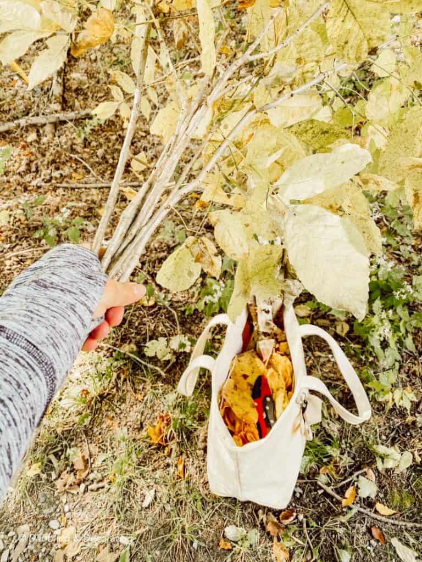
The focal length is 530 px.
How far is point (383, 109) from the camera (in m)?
0.607
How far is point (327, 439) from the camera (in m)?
1.216
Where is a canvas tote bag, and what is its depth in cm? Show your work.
Position in the image: (289, 431)
Edge pixels: (243, 500), (292, 308)
Apparent span = √((292 - 243)² + (500 - 308)²) = 198 px
True span ≈ 37.8 cm
Distance from the camera = focal length · true span / apparent span = 530 · 37.8 / 198 = 101.2 cm
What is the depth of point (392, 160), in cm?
55.6
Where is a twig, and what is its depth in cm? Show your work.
Position in the image: (124, 148)
Edge pixels: (97, 251), (149, 25)
Apparent span = √((149 - 97)² + (251 - 25)²) = 232 px
True span ≈ 30.8 cm
Distance from the camera = focal length · true span / apparent span = 530 · 30.8 / 232 = 70.4 cm
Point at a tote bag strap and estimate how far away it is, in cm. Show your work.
Position in the image: (346, 375)
Edge pixels: (309, 324), (361, 422)
Apparent span = √((361 - 309)² + (422 - 324)²) = 111 px
True span ≈ 21.3 cm
Distance from the camera = focal length · true span / apparent span = 530 · 21.3 / 111 = 101.7 cm
